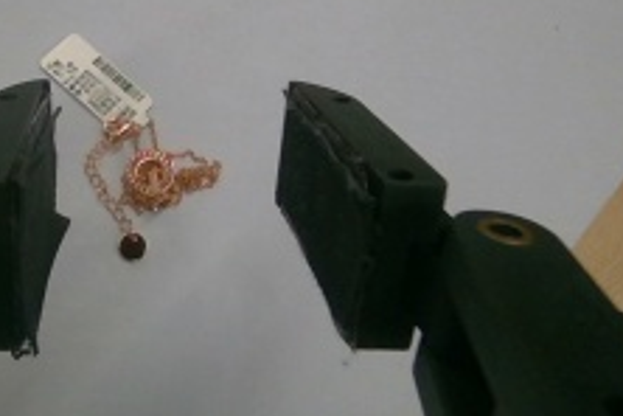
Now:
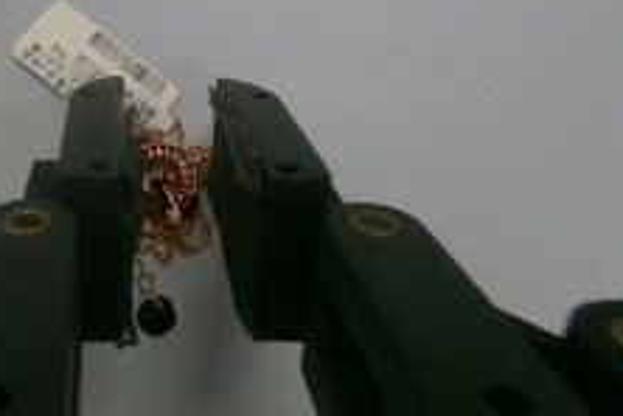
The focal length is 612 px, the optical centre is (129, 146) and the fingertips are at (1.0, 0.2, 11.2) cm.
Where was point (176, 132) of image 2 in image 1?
[151, 128]
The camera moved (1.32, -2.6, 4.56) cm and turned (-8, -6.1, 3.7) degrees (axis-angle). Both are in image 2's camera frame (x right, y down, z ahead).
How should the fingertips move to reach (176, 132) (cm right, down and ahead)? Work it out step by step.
In image 1: (151, 128)
Lens distortion: small
Without the rotation = (151, 128) rotated by (8, 6.1, -3.7) degrees = (214, 37)
Parallax in y = 37 − 132 = -95 px
Pixels from centre = 37 − 146 = -109 px
Depth = (focal length × move down − pixels from centre × move ahead) ÷ parallax = (612 × (-2.6) − (-109) × 4.56) ÷ (-95) = (-1591.2 − (-497.04)) ÷ (-95) = -1094.16 ÷ (-95) = 11.5 cm
Right of the camera = (x − centre x) × depth ÷ focal length = (176 − 129) × 11.5 ÷ 612 = 0.9 cm
Down from the camera = (y − centre y) × depth ÷ focal length = (132 − 146) × 11.5 ÷ 612 = -0.3 cm
From the fingertips = (right, down, depth) − fingertips = (0.9, -0.3, 11.5) − (1.0, 0.2, 11.2) = (-0.1, -0.5, 0.3) cm
Would the fingertips close on that exact spot? yes
